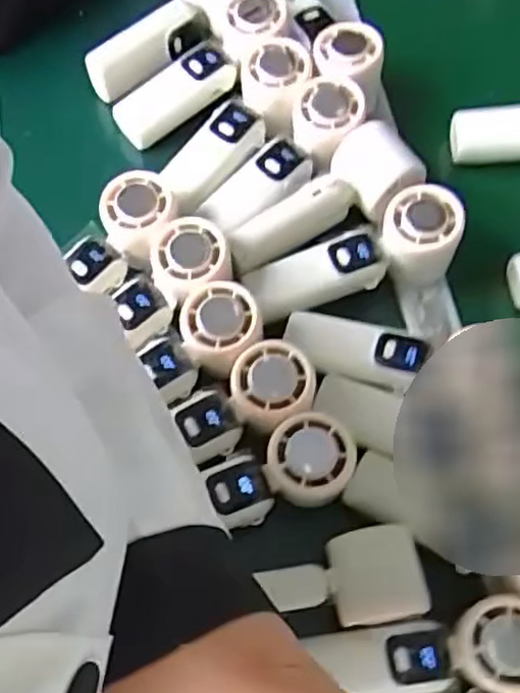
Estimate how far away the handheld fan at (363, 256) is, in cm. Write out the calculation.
Opposite edges: (263, 321), (465, 213)
True span ≈ 17.6 cm
Apparent span = √((465 − 263)² + (321 − 213)²) = 229 px
Focal length ≈ 670 px
Distance from the camera = focal length × true span ÷ apparent span = 670 × 17.6 ÷ 229 = 51.5 cm
